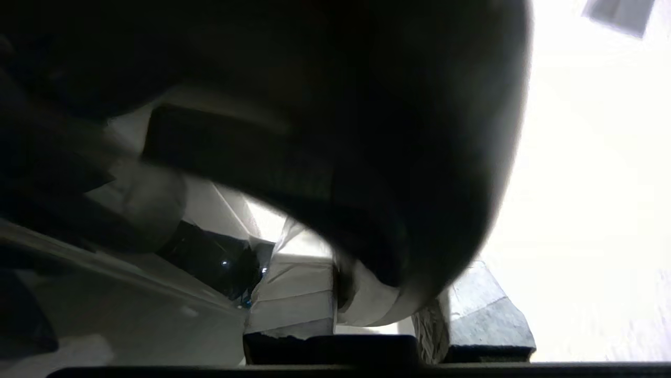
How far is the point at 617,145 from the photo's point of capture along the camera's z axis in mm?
292

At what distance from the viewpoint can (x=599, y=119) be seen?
30.4 cm

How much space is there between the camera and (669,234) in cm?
25.7

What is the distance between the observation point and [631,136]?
0.961 feet

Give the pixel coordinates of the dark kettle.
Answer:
[341,105]

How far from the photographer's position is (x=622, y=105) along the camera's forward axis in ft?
1.007
